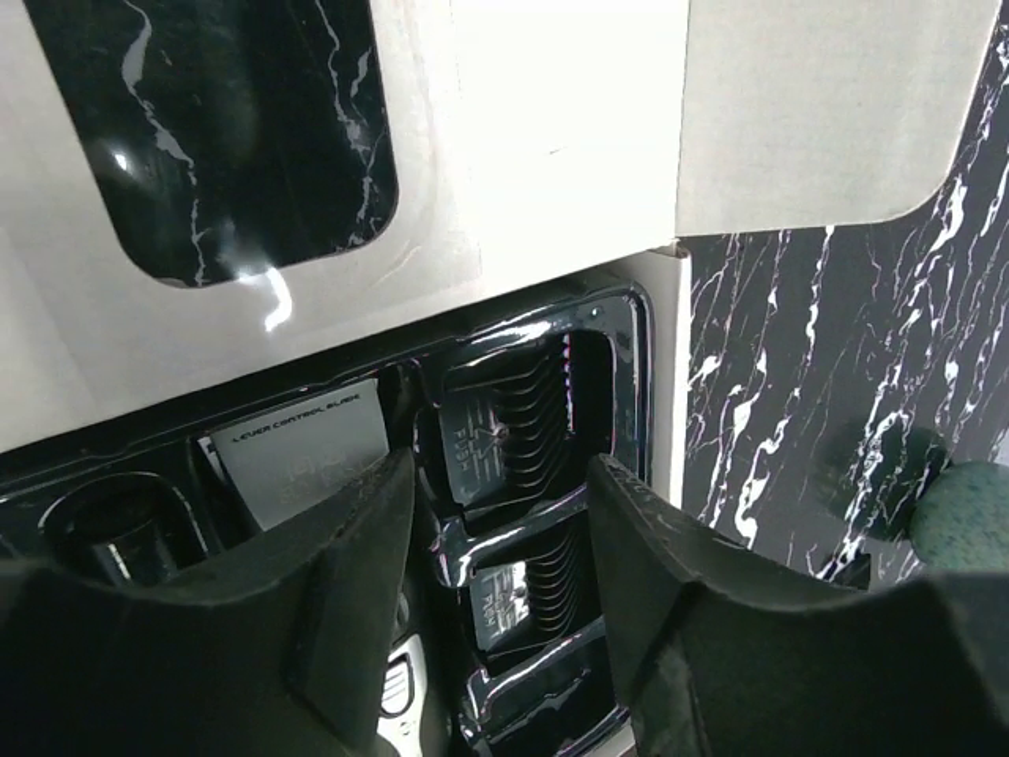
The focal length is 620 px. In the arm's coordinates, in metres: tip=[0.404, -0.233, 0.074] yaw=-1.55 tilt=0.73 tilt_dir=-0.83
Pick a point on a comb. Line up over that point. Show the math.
Comb: pixel (508, 439)
Where the gripper would land: (472, 442)
Offset right in the picture ≈ 0.011 m
Offset up in the picture ≈ -0.002 m
Picture right, in the arm's axes = (cos(yaw), sin(yaw)) = (cos(-1.55), sin(-1.55)) = (0.021, -1.000)
Picture up, in the arm's axes = (-sin(yaw), cos(yaw)) = (1.000, 0.021)
Move = offset right × picture right + offset up × picture up = 0.011 × (0.021, -1.000) + (-0.002) × (1.000, 0.021) = (-0.002, -0.011) m
Target = tip + move = (0.404, -0.233) + (-0.002, -0.011) = (0.402, -0.244) m
Distance to move = √((-0.002)² + (-0.011)²) = 0.011 m
Lined up before moving (within 0.02 m)? 0.011 < 0.02, so yes
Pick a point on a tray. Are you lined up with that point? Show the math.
Tray: pixel (628, 324)
Where the gripper would land: (472, 442)
Offset right in the picture ≈ 0.044 m
Offset up in the picture ≈ 0.027 m
Picture right, in the arm's axes = (cos(yaw), sin(yaw)) = (cos(-1.55), sin(-1.55)) = (0.021, -1.000)
Picture up, in the arm's axes = (-sin(yaw), cos(yaw)) = (1.000, 0.021)
Move = offset right × picture right + offset up × picture up = 0.044 × (0.021, -1.000) + 0.027 × (1.000, 0.021) = (0.028, -0.043) m
Target = tip + move = (0.404, -0.233) + (0.028, -0.043) = (0.432, -0.276) m
Distance to move = √(0.028² + (-0.043)²) = 0.051 m
Lined up (within 0.02 m)? 0.051 ≥ 0.02, so no
